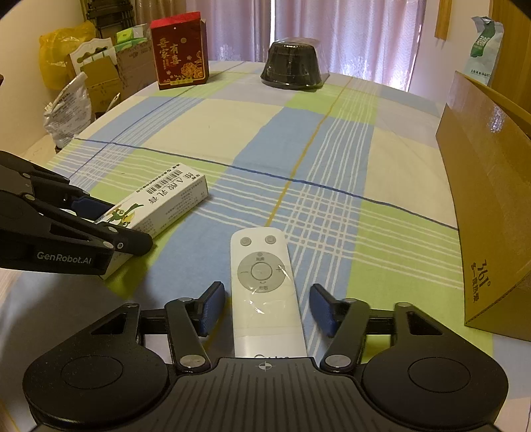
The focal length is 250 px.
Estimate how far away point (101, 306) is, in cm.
15.4
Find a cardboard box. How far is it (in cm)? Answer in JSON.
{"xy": [179, 36], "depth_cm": 35.4}
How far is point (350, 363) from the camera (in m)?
0.057
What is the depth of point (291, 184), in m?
0.240
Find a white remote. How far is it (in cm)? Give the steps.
Position in the image: (266, 315)
Edge pixels: (231, 295), (295, 291)
Size in pixels = √((295 - 231)² + (295 - 291)²) = 64 px
Real size ≈ 3.6 cm
Depth = focal length × real size / size in pixels = 250 × 3.6 / 64 = 14.1 cm
